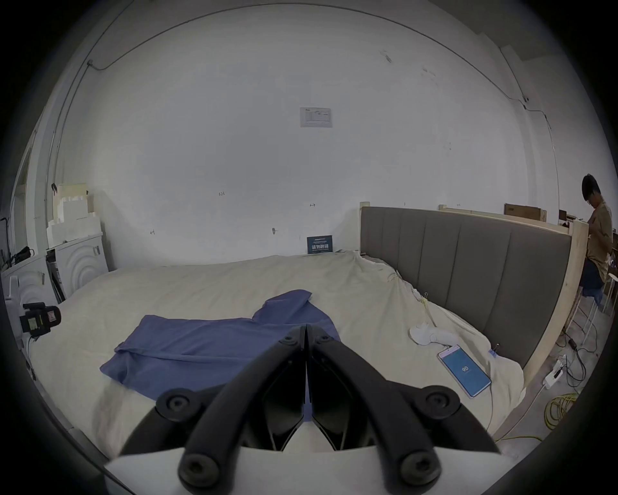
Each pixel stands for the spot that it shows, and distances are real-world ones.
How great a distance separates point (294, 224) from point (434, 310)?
38.21 inches

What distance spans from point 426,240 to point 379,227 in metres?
0.373

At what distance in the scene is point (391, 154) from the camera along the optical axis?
118.9 centimetres

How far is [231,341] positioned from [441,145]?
79.18 inches

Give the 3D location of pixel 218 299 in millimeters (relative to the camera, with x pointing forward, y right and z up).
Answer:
(640, -354, -201)

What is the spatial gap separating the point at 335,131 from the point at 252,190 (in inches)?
27.87

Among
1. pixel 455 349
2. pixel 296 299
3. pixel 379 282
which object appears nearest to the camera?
pixel 455 349

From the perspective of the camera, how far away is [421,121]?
3.745 ft

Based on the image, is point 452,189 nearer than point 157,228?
No

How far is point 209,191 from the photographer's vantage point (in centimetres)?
108.6

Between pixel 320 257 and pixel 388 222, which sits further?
pixel 320 257

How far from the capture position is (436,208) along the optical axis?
133.8cm

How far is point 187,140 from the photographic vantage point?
96.8 centimetres

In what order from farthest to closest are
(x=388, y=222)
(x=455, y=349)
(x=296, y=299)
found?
(x=388, y=222)
(x=296, y=299)
(x=455, y=349)

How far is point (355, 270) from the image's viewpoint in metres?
0.838

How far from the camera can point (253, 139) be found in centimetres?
105.1

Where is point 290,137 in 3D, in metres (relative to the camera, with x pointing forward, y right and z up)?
(1.082, -0.129, 0.741)

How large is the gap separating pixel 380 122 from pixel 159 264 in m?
2.038

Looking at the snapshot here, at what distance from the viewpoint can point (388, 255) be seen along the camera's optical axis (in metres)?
0.810

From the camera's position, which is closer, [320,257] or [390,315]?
[390,315]

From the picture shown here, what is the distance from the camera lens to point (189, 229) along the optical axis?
111.7 centimetres

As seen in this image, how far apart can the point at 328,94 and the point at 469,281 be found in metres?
1.407

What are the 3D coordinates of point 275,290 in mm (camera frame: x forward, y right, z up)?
(707, -135, -170)
